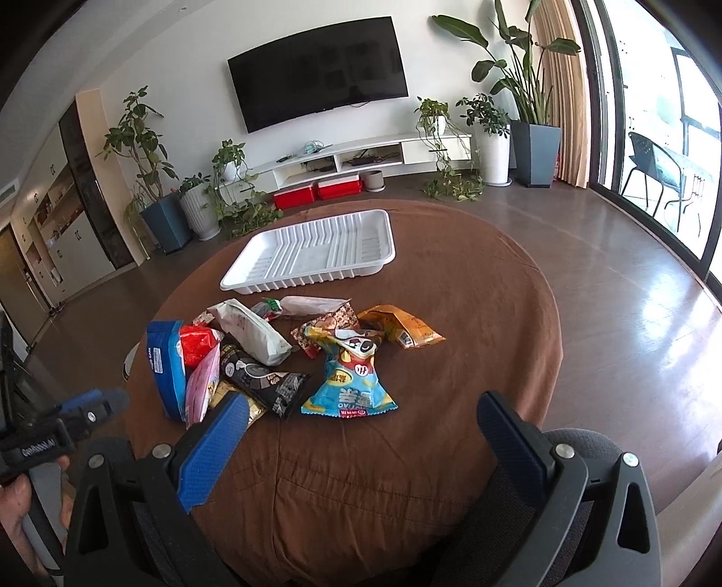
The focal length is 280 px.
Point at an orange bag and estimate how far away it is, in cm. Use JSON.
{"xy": [402, 332], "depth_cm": 23.2}
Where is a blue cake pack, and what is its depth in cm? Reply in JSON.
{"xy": [165, 366], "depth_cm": 21.9}
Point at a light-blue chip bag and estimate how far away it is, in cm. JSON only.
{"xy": [350, 384], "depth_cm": 20.5}
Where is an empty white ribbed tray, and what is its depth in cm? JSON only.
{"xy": [316, 251], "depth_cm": 45.2}
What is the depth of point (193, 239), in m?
2.412
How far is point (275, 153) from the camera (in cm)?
211.7
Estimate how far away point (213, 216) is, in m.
2.153
